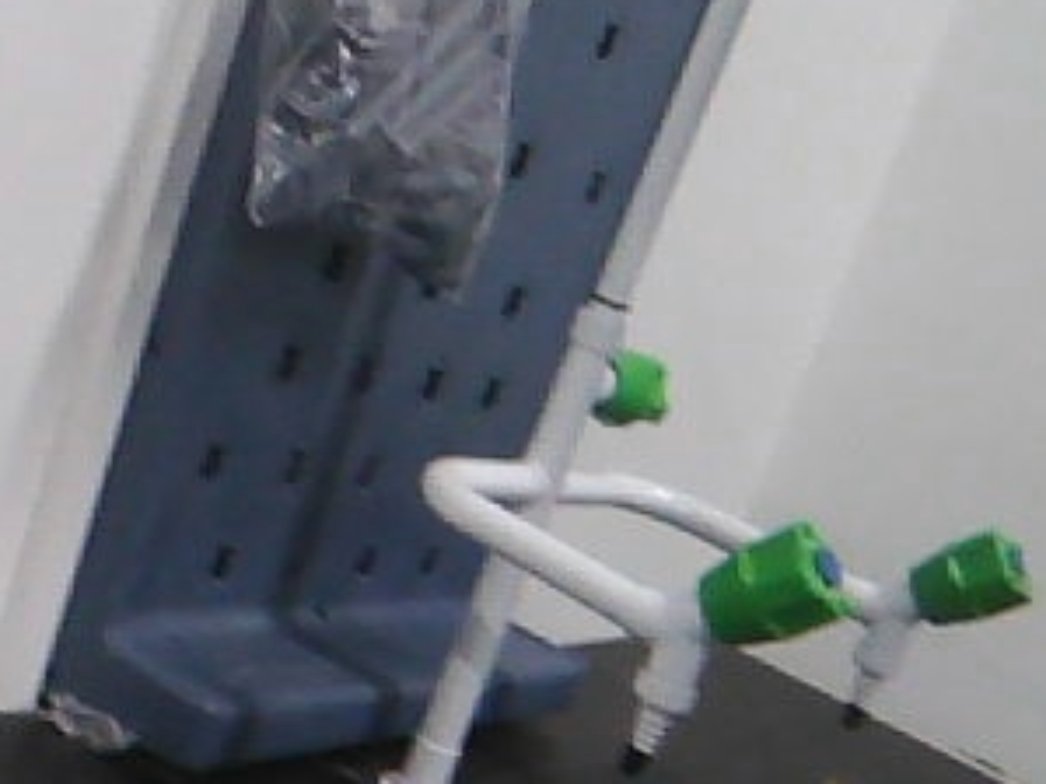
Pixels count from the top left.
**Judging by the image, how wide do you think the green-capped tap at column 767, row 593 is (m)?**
0.038 metres

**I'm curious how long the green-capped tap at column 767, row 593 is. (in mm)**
55 millimetres

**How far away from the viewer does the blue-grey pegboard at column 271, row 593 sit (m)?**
0.962 metres

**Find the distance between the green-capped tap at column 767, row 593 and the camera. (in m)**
0.667 metres

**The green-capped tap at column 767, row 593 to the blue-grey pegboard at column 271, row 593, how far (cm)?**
35.6 centimetres

